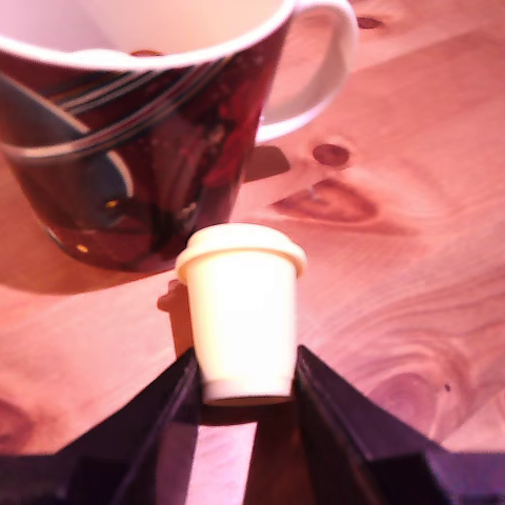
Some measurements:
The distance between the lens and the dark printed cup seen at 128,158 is 0.10 m.
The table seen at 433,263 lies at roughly 0.17 m from the camera.
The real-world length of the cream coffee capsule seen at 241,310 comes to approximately 0.04 m.
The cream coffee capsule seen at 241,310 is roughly 0.03 m across.
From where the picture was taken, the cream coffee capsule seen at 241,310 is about 0.12 m away.
